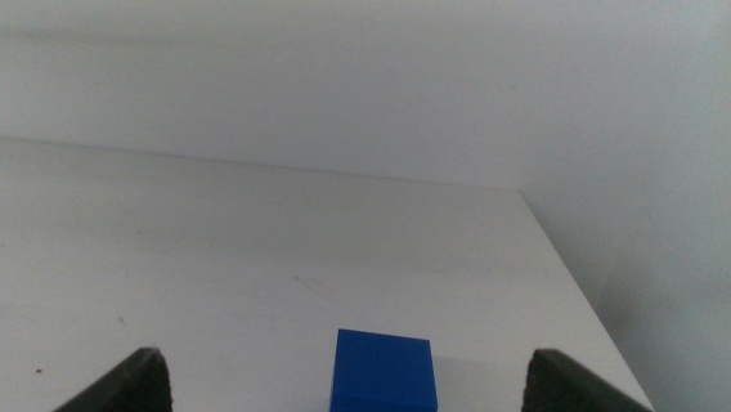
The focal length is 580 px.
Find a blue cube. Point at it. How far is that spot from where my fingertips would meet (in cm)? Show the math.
Where the fingertips would meet: pixel (346, 391), depth ≈ 11.9 cm
Blue cube: pixel (384, 394), depth ≈ 26.5 cm
Forward = object depth − fingertip depth = 26.5 − 11.9 = 14.6 cm
Right of the fingertips ≈ 2.6 cm
Down from the fingertips ≈ 4.1 cm
Distance = √(forward² + right² + down²) = √(14.6² + 2.6² + 4.1²) = 15.4 cm
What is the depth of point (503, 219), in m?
0.581
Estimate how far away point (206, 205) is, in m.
0.552
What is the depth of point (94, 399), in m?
0.092
